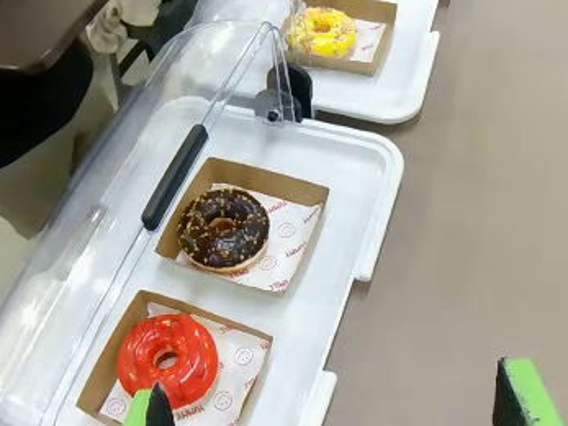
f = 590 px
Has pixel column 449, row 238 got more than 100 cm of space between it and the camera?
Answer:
No
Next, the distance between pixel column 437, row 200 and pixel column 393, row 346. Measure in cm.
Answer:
Roughly 17.7 cm
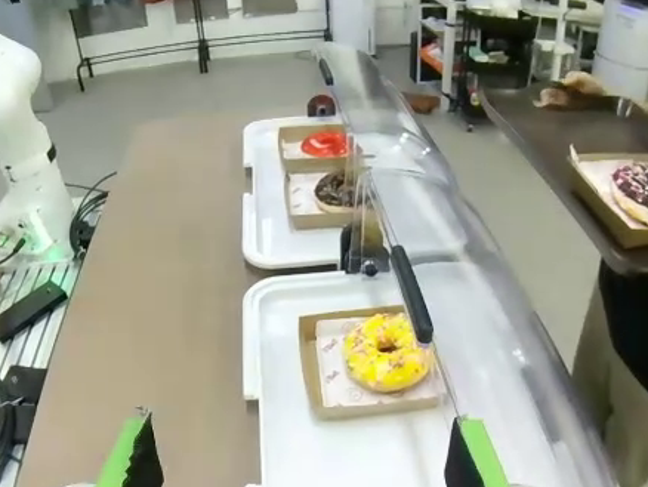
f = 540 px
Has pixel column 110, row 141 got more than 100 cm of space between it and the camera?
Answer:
Yes
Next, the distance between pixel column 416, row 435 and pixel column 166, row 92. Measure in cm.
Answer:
Roughly 376.2 cm
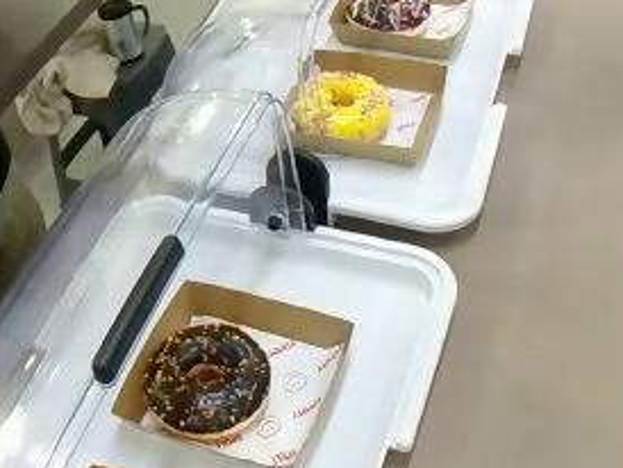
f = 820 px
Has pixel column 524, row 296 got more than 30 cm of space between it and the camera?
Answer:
Yes
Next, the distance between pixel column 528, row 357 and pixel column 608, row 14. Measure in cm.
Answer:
Roughly 52.5 cm
